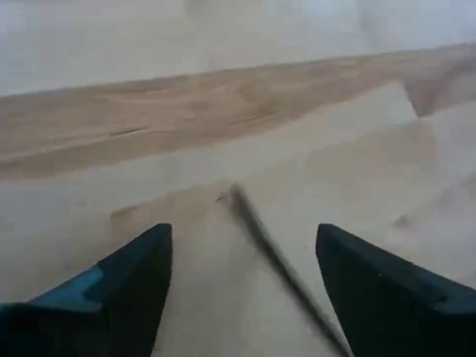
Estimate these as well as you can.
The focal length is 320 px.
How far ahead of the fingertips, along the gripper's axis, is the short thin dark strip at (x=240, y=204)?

about 1.6 cm

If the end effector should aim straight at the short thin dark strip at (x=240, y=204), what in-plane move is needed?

0.1 cm to the left, then 0.5 cm up

